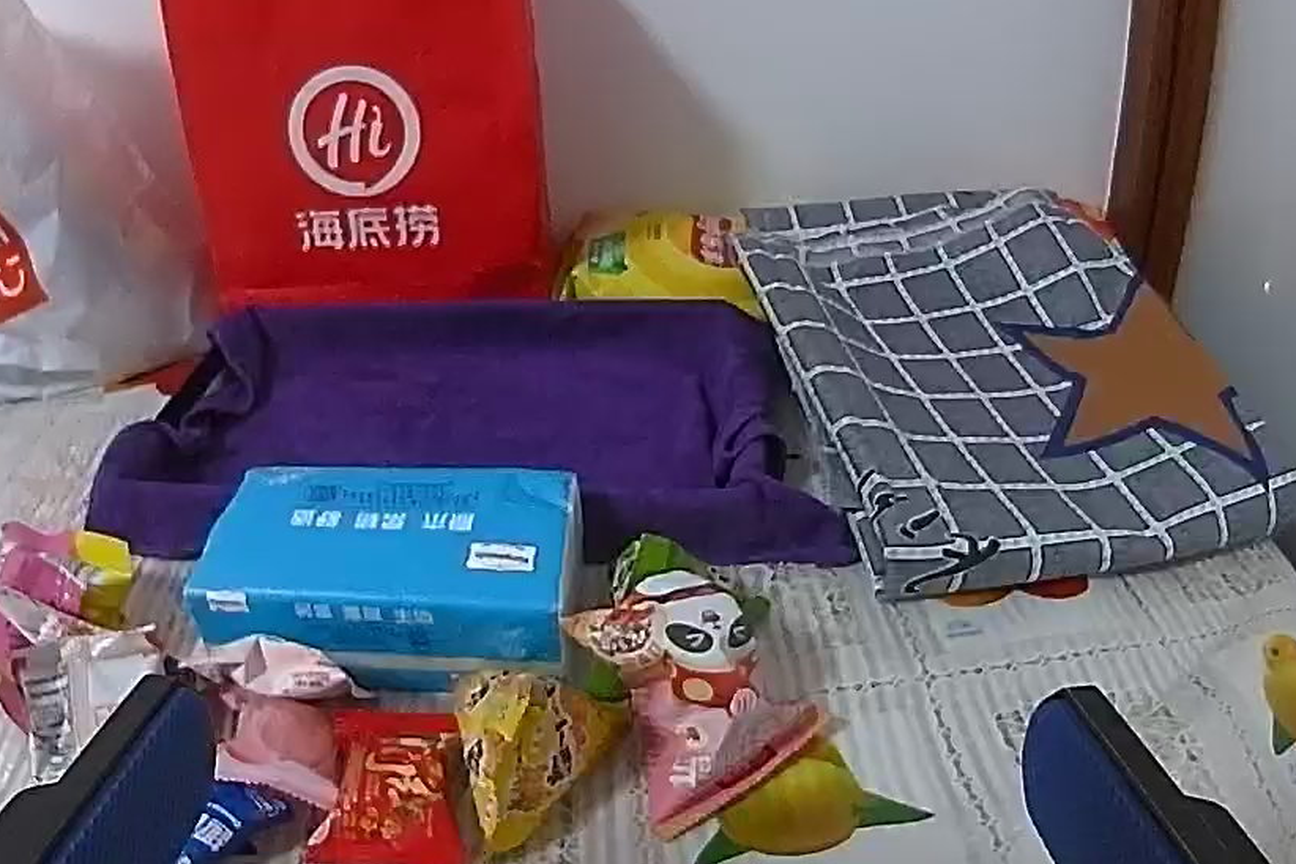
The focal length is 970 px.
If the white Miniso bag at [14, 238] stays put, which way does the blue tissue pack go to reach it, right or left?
Left.
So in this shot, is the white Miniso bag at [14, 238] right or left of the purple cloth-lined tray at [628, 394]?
Left.
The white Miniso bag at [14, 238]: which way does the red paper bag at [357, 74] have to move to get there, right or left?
Left.
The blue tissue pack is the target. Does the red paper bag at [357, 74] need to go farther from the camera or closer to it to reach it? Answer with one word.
Closer.
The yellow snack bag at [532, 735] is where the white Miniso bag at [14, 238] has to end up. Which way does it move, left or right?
Right.
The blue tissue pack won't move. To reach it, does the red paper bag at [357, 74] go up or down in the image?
Down.
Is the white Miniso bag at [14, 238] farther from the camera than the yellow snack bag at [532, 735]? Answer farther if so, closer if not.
Farther.
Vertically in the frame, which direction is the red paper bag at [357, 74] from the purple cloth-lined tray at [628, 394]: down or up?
Up.
